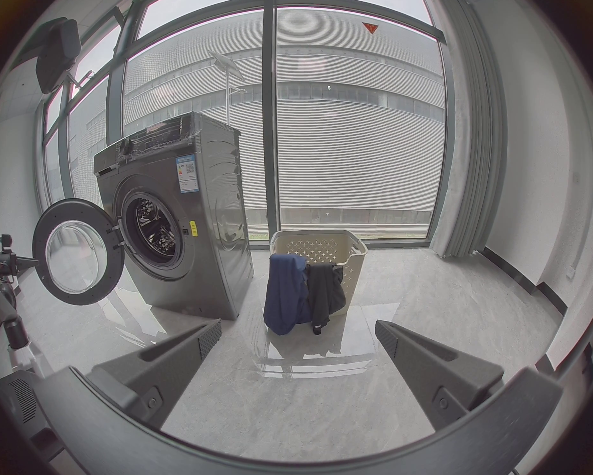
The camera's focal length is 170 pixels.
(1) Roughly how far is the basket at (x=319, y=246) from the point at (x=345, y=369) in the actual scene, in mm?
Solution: about 557 mm
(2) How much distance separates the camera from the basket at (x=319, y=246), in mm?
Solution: about 827 mm
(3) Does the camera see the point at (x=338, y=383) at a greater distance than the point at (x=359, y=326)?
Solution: no
